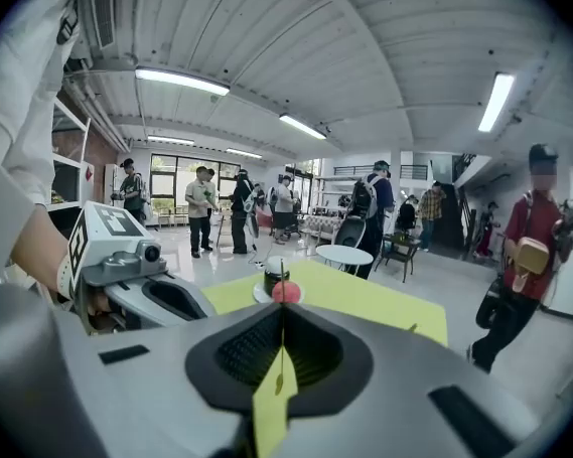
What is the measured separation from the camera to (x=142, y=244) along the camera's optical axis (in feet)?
0.40

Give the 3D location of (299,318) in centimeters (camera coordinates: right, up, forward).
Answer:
(0.8, -5.6, 8.7)

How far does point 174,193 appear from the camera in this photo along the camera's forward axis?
3.90m

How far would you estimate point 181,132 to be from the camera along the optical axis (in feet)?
8.31

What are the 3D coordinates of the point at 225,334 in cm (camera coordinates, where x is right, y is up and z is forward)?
(-2.9, -5.1, 6.2)

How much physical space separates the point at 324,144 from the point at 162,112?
11.544 feet

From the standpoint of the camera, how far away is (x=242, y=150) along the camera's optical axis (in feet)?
12.59

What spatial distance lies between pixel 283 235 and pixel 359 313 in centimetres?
343.6

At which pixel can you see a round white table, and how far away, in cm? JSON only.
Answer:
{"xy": [352, 256], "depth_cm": 116.8}

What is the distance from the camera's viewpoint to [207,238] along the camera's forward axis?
2.55 metres

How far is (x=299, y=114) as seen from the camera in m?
2.24

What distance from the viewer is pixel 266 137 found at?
10.777 ft

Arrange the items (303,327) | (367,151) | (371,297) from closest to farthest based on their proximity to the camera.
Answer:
(303,327), (371,297), (367,151)

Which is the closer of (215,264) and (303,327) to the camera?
(303,327)

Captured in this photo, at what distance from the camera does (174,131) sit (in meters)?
2.49

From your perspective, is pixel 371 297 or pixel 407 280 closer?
pixel 371 297

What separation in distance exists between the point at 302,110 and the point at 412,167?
182.26 inches

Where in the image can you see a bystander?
(538,219)

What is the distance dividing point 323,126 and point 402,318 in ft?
10.22
